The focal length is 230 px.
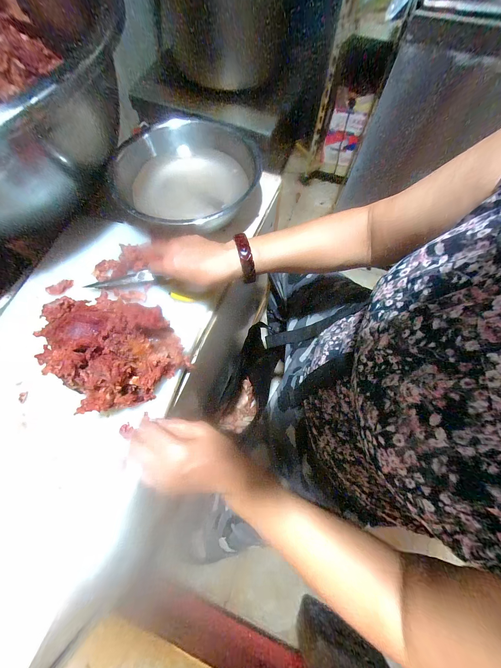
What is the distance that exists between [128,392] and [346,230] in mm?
368

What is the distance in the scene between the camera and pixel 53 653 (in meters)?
0.375

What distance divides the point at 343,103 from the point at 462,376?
4.565ft

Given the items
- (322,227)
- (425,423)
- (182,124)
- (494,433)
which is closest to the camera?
(494,433)

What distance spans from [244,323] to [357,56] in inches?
41.83

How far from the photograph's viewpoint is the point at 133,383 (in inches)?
12.12

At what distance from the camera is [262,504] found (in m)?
0.255

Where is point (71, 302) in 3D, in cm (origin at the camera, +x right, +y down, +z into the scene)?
(-26.4, -4.7, 34.5)

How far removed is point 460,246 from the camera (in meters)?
0.186

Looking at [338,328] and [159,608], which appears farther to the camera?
[159,608]

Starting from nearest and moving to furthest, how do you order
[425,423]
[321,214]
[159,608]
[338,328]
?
[425,423] < [338,328] < [159,608] < [321,214]

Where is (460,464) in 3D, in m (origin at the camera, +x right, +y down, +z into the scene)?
(0.137, 0.085, 0.152)

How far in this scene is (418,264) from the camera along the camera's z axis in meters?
0.218

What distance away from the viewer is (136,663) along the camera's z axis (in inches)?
16.28

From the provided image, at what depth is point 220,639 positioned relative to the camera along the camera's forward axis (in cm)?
66.9

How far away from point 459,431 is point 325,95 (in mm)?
1378

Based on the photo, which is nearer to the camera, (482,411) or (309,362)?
(482,411)

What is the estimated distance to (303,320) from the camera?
531 millimetres

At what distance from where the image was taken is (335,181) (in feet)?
4.435

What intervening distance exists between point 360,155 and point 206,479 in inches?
45.27

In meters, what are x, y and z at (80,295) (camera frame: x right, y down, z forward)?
(-0.300, -0.067, 0.413)

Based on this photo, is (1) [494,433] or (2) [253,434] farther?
(2) [253,434]

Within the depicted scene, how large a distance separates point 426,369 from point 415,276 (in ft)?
0.280
